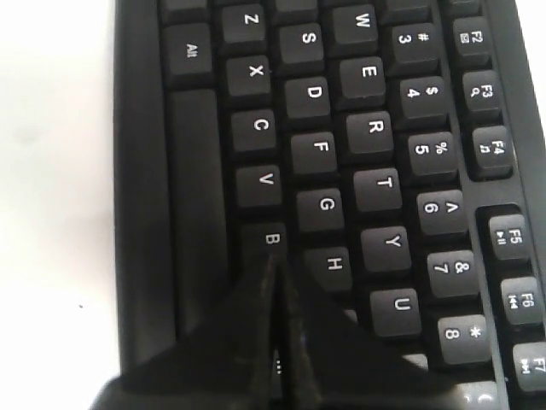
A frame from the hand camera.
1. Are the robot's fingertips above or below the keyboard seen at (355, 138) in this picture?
Below
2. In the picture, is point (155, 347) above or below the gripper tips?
Below
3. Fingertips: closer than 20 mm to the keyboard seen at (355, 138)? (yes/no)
No
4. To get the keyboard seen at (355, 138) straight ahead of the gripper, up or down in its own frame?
Up
